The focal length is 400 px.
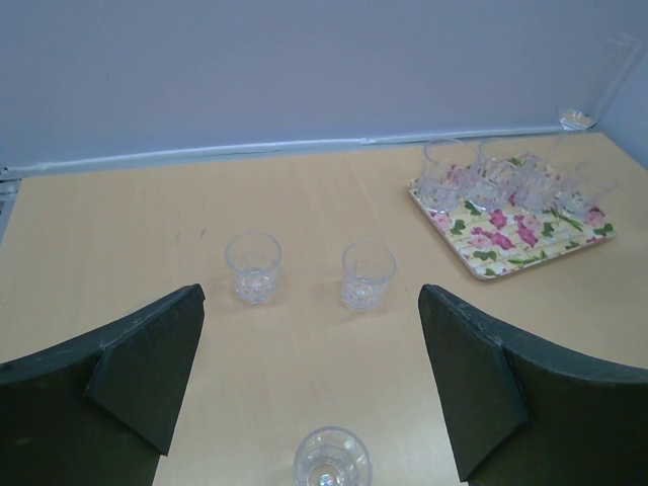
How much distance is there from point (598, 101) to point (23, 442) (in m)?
1.061

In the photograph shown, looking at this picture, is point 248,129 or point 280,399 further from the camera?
point 248,129

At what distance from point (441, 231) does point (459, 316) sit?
507 mm

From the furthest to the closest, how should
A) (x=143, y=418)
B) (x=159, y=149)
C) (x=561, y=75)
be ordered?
(x=561, y=75)
(x=159, y=149)
(x=143, y=418)

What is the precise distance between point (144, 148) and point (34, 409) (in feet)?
2.192

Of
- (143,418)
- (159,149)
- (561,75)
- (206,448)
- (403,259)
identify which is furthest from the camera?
(561,75)

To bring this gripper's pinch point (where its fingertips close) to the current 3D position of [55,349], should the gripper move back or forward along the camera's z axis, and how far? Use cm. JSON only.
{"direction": "back", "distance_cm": 6.1}

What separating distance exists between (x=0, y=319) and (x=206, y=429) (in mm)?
273

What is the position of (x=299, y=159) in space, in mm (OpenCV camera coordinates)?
(-48, -154, 682)

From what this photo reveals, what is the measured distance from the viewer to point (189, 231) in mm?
553

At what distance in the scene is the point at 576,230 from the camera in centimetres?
63.2

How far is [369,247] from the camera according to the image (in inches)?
19.97

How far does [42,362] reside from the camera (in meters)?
0.078

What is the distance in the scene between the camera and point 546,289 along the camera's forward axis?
0.551 m

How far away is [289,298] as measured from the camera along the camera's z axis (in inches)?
19.66

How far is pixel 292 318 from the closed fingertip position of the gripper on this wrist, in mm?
341

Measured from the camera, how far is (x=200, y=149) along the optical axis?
0.674 meters

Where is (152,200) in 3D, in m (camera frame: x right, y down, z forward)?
(-0.258, -0.071, 0.584)

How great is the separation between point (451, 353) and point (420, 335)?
383 mm

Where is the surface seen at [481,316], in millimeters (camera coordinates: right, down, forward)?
(42, 18, 106)

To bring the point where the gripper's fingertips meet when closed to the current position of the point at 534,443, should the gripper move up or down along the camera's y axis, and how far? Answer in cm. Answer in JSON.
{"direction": "down", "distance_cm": 1.9}

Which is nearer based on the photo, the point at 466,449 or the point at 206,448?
the point at 466,449

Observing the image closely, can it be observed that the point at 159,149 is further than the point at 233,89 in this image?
Yes

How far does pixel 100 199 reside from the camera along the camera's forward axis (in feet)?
1.887

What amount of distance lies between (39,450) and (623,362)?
1.976 feet

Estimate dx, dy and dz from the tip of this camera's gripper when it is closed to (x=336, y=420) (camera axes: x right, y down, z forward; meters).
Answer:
(0.016, 0.162, 0.259)

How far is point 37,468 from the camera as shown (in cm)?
6.9
